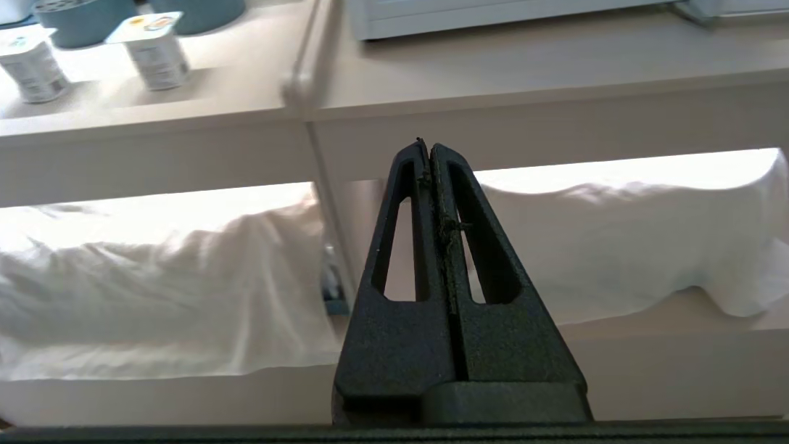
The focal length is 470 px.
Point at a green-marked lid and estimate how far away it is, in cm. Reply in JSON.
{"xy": [30, 66], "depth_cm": 49.1}
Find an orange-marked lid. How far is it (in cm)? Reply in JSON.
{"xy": [152, 25], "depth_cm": 48.4}
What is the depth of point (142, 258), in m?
0.793
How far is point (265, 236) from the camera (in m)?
0.753
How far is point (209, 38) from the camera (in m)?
0.593
